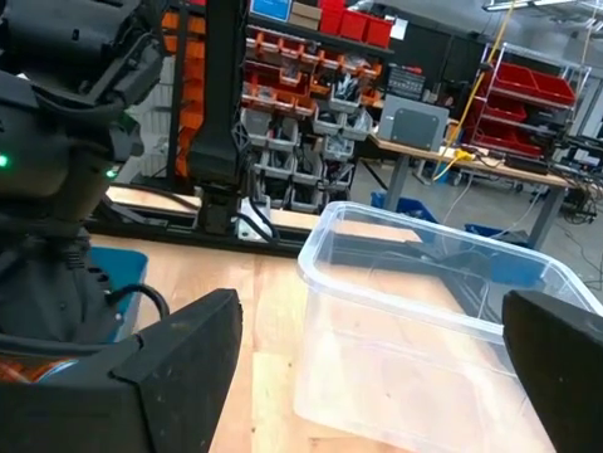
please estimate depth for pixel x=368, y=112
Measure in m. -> 2.357
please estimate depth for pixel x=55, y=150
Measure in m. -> 0.214
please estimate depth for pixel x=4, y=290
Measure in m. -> 0.228
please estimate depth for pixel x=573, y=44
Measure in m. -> 4.460
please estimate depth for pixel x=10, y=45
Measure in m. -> 0.229
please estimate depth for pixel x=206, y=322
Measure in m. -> 0.082
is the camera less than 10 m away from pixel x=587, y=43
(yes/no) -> yes
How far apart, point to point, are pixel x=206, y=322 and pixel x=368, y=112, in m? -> 2.413
